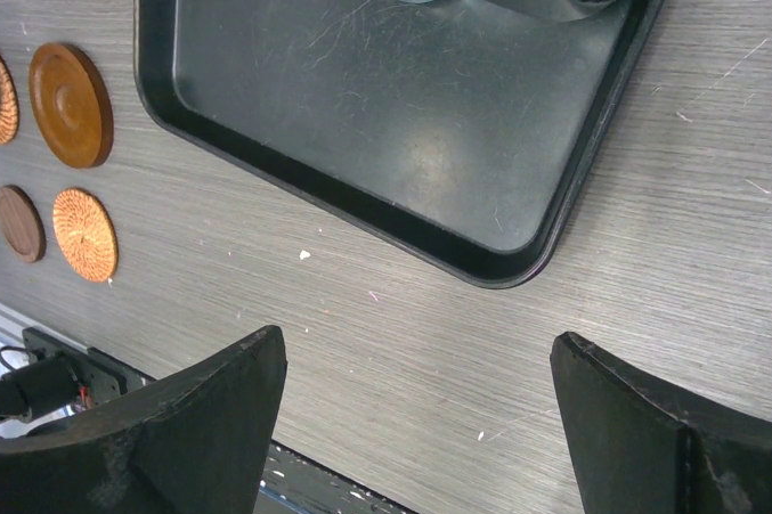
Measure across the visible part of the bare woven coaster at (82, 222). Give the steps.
True span: about 9.6 cm
Edge pixels: (70, 189), (100, 280)
Span in pixels = sqrt((100 - 70)^2 + (280 - 189)^2) = 96 px
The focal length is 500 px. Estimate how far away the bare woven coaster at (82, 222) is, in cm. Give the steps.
Depth = focal length * true span / span in pixels = 500 * 9.6 / 96 = 50.0 cm
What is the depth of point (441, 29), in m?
0.277
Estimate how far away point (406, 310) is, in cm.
34.5
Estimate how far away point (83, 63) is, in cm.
42.3
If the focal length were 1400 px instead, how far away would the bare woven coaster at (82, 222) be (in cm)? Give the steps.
Depth = focal length * true span / span in pixels = 1400 * 9.6 / 96 = 140.0 cm
